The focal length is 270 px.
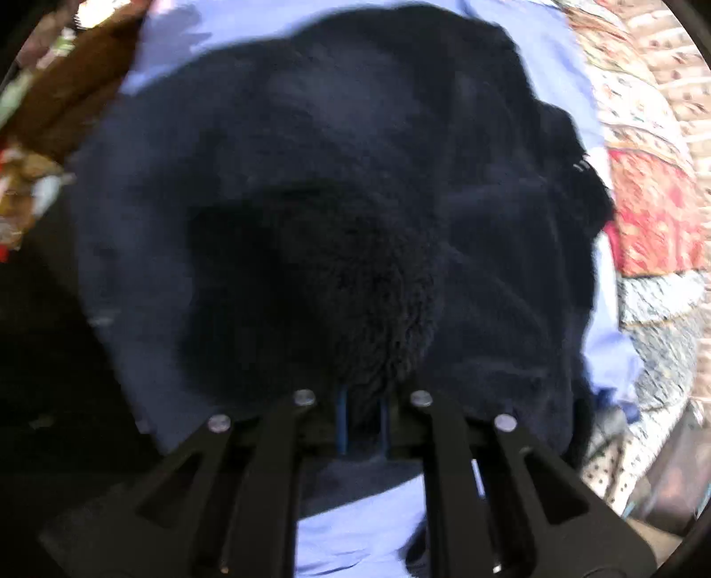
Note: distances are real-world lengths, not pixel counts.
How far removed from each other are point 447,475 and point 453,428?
0.019m

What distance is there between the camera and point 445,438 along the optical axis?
6.3cm

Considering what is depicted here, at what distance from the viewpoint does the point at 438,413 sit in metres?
0.075

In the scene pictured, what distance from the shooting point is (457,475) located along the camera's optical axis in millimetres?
50

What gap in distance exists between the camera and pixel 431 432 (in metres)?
0.068

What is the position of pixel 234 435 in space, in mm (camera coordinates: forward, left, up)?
(66, 36, -44)

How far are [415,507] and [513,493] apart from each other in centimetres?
29.6

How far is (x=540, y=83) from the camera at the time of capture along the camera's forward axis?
286mm

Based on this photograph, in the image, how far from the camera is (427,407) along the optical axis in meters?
0.078

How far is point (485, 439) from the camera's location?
0.067 metres

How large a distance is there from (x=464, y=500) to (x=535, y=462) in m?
0.027

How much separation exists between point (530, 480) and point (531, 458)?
1.1 cm

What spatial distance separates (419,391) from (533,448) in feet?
0.144

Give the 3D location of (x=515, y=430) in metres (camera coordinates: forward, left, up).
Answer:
(0.063, -0.046, -0.043)

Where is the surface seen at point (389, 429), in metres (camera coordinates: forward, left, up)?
(0.075, -0.009, -0.044)

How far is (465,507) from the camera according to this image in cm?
4.0

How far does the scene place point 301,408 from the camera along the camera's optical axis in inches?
3.07

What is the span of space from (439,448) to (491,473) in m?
0.019
